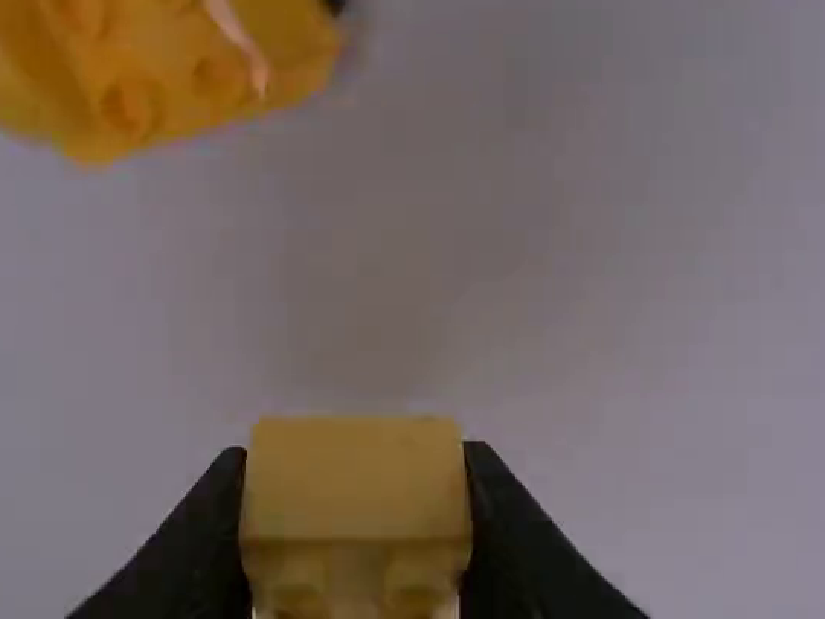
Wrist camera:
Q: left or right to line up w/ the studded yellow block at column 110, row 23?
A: left
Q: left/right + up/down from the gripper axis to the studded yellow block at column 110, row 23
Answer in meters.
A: left: 0.038 m, then up: 0.066 m
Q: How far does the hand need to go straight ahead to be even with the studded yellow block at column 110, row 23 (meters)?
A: about 0.025 m
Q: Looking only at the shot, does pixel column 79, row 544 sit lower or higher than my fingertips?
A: lower
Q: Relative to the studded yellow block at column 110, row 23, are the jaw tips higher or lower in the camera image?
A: lower
